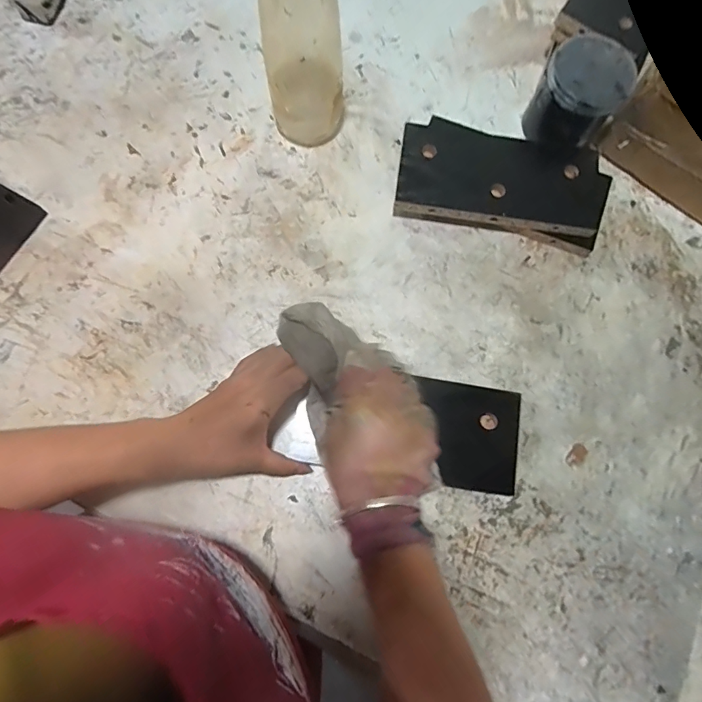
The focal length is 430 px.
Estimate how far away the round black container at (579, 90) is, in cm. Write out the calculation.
Opposite edges: (608, 37), (556, 149)
True size: about 13.0 cm
Size in the image = sqrt((608 - 556)^2 + (149 - 37)^2) = 123 px
Distance = focal length * true size / size in the image = 430 * 13.0 / 123 = 45.4 cm
